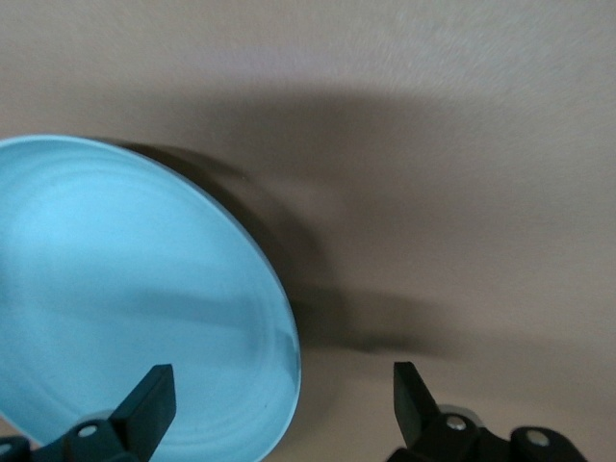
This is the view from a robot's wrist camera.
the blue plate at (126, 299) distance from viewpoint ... 202 millimeters
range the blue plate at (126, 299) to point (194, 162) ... 90 millimeters
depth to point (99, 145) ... 158 millimeters
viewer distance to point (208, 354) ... 204 millimeters
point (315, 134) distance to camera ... 155 millimeters
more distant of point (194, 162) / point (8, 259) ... point (8, 259)
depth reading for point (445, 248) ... 162 millimeters
